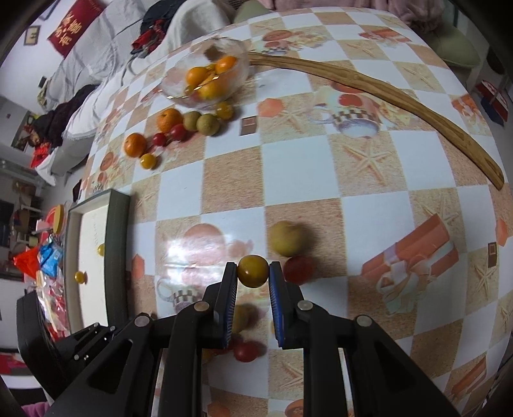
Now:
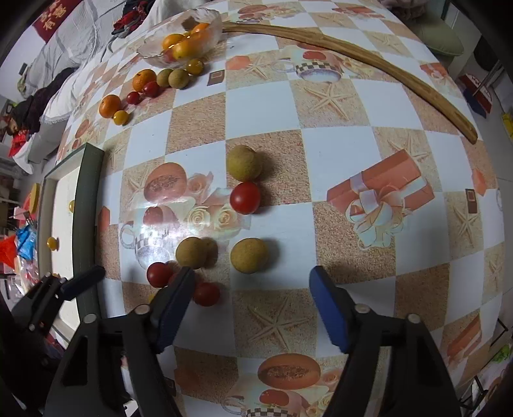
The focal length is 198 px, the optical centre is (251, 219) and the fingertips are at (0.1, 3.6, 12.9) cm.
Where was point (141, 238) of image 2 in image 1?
[180, 294]
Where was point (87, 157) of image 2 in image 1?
[113, 203]
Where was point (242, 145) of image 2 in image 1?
[281, 215]
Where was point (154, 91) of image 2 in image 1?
[182, 136]
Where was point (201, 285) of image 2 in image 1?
[241, 346]
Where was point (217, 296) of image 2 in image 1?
[255, 354]
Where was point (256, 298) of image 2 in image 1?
[290, 355]
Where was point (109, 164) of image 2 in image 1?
[139, 211]
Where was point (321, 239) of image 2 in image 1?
[352, 309]
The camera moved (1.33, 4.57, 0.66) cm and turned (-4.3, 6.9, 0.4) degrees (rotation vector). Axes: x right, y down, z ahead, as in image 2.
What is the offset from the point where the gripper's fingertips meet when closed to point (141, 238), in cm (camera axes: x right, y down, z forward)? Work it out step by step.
Match in image 1: (180, 294)
Lens distortion: too large to triangulate
Depth ≈ 17.2 cm
Right of the camera ≈ -10.8 cm
Down from the camera ≈ 1.9 cm
From the fingertips = (right, down, depth) - fingertips = (-10.8, 1.9, 17.2) - (0.1, 3.6, 12.9) = (-10.9, -1.7, 4.3) cm
Would the fingertips close on that exact spot? no
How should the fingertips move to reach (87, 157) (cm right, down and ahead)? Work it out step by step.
Match in image 1: (113, 203)
Lens distortion: too large to triangulate
Depth ≈ 17.8 cm
Right of the camera ≈ -21.0 cm
Down from the camera ≈ -7.9 cm
From the fingertips = (right, down, depth) - fingertips = (-21.0, -7.9, 17.8) - (0.1, 3.6, 12.9) = (-21.1, -11.5, 4.9) cm
Would the fingertips close on that exact spot? no
